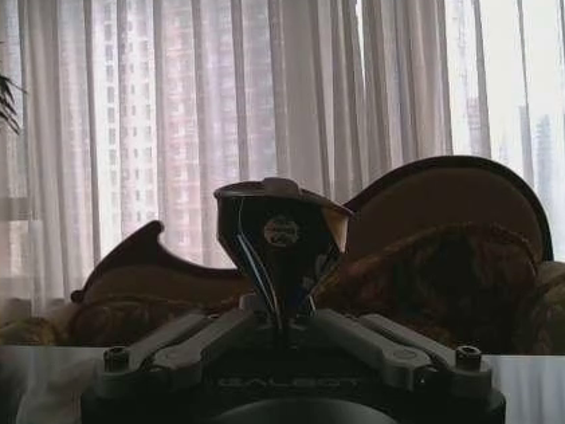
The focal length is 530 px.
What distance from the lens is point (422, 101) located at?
2.351 metres

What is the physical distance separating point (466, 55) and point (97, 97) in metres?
1.740

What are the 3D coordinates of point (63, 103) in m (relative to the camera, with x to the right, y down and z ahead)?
(-1.102, -0.545, 2.551)

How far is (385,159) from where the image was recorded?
2.372 metres

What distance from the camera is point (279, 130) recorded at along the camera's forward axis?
241.6 centimetres

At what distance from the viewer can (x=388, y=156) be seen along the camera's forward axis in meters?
2.373

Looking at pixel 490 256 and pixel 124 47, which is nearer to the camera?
pixel 490 256

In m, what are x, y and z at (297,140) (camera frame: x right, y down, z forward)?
(0.067, -0.332, 2.409)

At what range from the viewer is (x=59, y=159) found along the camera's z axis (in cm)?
256.7

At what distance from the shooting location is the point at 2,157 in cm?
261.9

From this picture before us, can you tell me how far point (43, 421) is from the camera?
0.409m

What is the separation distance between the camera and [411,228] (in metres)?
1.717

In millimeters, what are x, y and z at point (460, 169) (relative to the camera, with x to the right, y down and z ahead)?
(580, -140, 1741)

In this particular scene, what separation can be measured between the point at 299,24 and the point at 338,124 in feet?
1.626

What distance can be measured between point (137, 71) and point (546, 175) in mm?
1912

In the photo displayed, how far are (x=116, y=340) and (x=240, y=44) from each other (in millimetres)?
1467

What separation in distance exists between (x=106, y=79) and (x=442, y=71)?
5.195 ft

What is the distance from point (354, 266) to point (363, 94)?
103.8 centimetres

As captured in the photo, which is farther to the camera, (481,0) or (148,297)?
(481,0)

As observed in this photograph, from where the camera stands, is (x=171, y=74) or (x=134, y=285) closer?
(x=134, y=285)

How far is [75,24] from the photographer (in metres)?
2.521
